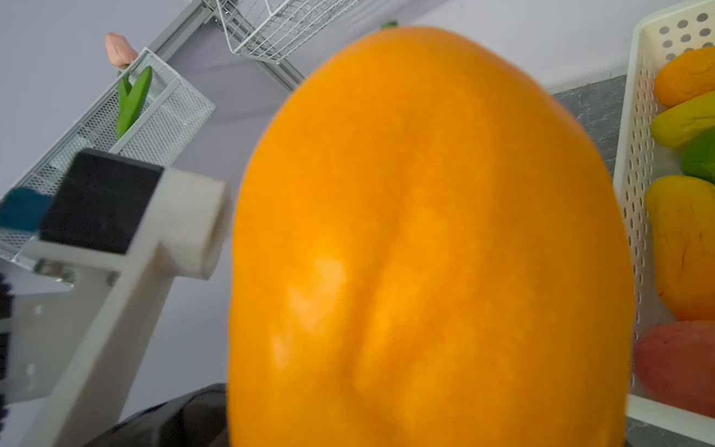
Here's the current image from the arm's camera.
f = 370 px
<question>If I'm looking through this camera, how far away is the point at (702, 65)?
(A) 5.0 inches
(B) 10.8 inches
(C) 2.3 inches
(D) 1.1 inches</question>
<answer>(B)</answer>
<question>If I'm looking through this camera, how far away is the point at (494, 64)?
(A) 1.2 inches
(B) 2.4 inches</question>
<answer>(B)</answer>
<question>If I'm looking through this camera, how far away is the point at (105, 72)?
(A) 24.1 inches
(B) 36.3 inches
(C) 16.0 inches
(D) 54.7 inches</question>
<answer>(A)</answer>
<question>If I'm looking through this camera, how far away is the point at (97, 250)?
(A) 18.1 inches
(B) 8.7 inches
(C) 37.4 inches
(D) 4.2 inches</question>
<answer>(D)</answer>
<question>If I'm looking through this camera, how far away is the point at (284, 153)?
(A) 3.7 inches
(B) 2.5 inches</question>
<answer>(B)</answer>
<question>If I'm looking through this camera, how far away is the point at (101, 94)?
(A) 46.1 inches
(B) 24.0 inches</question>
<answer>(B)</answer>
